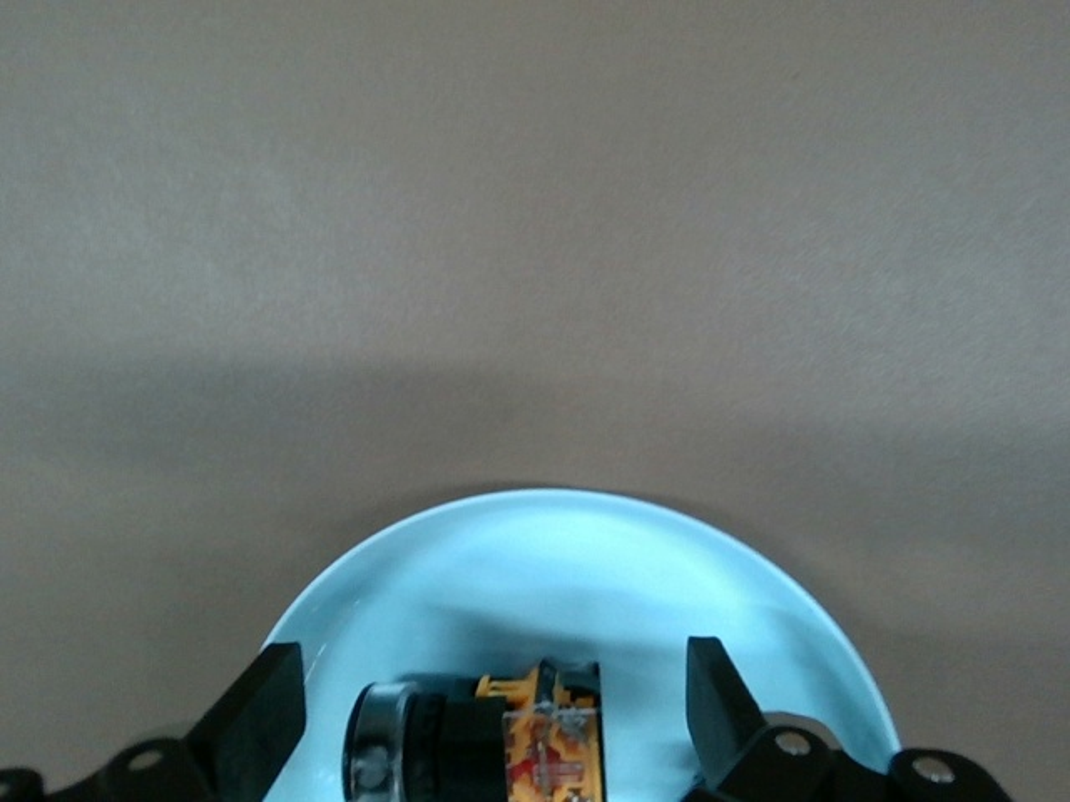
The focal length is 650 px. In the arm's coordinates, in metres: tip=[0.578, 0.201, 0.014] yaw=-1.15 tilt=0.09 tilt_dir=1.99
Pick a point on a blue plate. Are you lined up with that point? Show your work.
Blue plate: at (492, 583)
Spot straight below the gripper: (511, 618)
Gap right in the image ≈ -0.005 m
Gap up in the image ≈ 0.010 m
Image right, in the arm's axes = (cos(yaw), sin(yaw)) = (cos(-1.15), sin(-1.15)) = (0.408, -0.913)
Image up, in the arm's axes = (-sin(yaw), cos(yaw)) = (0.913, 0.408)
Move = gap right * image right + gap up * image up = -0.005 * (0.408, -0.913) + 0.010 * (0.913, 0.408) = (0.007, 0.009) m
New position = tip + move = (0.578, 0.201) + (0.007, 0.009) = (0.585, 0.210) m
Distance to move = sqrt(0.007^2 + 0.009^2) = 0.011 m
Lined up (within 0.02 m)? 0.011 < 0.02, so yes
